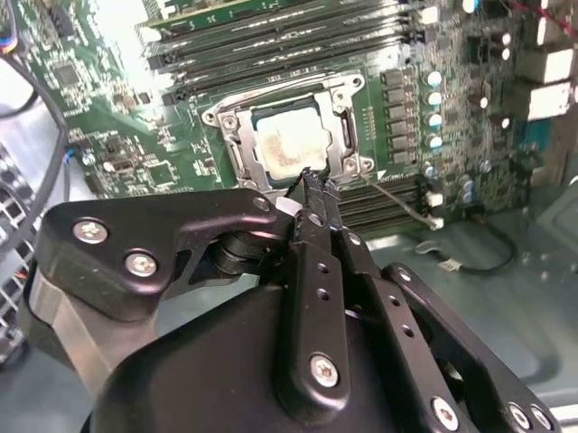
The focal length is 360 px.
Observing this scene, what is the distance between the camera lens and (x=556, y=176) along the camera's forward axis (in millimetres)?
227

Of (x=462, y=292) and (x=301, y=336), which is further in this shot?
(x=462, y=292)

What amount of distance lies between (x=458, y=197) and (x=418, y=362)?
0.709ft

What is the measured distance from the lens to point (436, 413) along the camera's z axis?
6.3 centimetres

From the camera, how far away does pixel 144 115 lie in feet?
0.738

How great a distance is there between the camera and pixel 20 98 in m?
0.226

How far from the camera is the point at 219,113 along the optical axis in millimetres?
221

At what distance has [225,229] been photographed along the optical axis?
9.9 cm

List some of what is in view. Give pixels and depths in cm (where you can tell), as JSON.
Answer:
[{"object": "thin wire lever", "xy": [397, 199]}, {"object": "cpu cover", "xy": [348, 135], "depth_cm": 23.1}]

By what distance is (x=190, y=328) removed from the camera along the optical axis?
0.220 ft

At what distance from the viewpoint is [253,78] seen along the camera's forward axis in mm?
214

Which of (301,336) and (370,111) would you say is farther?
(370,111)

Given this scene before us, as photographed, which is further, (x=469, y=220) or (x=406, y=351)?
(x=469, y=220)

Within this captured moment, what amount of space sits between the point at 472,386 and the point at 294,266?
0.053 metres

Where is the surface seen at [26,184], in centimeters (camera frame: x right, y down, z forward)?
(-19.0, -2.2, 25.9)

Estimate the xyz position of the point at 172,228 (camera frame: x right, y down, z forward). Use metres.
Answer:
(-0.026, 0.003, 0.082)

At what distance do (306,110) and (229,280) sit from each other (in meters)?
0.141

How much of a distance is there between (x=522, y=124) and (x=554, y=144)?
0.074ft
